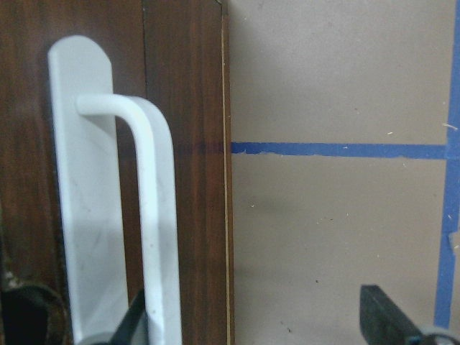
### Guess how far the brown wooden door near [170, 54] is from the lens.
7.3 inches.

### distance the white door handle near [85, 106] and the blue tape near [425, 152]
That's roughly 8.5 inches.

